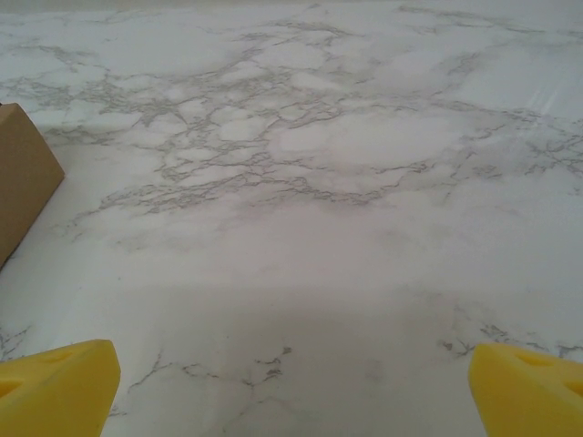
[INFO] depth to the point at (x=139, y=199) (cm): 20.5
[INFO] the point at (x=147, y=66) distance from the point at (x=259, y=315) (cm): 24.2
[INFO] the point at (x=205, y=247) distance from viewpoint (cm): 18.3
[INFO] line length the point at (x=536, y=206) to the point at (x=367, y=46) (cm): 19.0
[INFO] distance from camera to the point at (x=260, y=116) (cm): 24.8
